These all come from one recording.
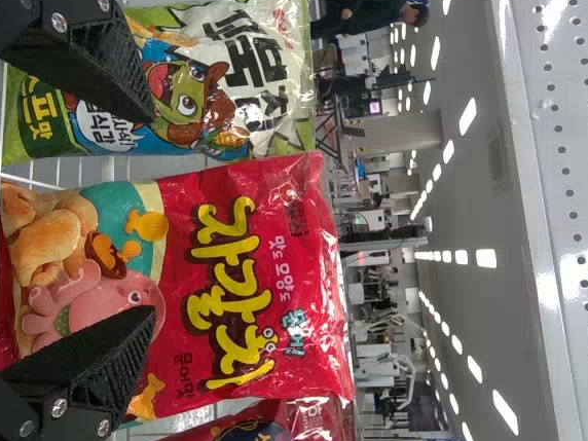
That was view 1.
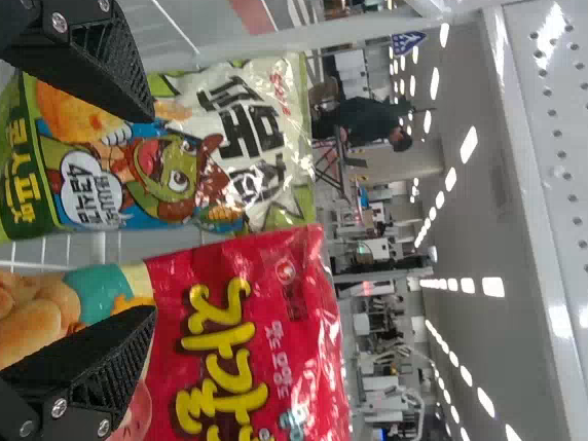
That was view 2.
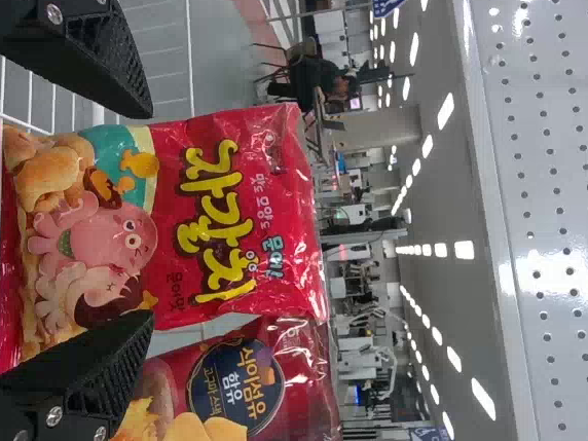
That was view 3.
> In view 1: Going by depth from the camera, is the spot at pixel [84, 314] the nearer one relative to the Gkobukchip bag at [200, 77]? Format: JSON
{"answer": true}
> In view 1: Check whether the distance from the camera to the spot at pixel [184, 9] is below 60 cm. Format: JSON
{"answer": true}
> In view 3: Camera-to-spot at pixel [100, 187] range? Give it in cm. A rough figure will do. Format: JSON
{"answer_cm": 29}
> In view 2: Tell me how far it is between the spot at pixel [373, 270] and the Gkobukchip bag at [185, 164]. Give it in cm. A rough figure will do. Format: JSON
{"answer_cm": 425}
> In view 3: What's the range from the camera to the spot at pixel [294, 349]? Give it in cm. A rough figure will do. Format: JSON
{"answer_cm": 32}
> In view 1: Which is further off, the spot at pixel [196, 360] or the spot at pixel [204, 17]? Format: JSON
{"answer": "spot at pixel [204, 17]"}
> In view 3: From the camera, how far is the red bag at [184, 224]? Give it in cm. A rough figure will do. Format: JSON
{"answer_cm": 29}
